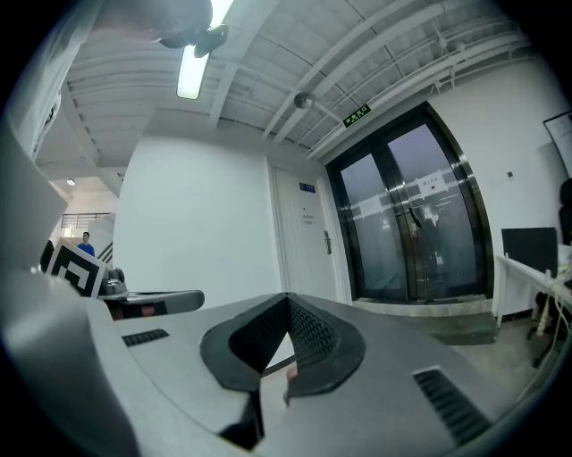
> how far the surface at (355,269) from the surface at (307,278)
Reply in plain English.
They're about 0.93 m apart.
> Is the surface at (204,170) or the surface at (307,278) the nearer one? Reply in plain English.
the surface at (204,170)
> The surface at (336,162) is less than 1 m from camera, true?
nope
